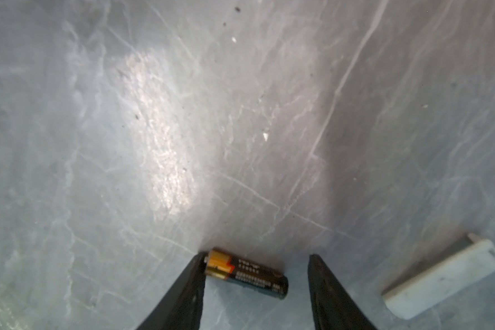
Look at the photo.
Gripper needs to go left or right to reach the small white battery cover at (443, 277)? right
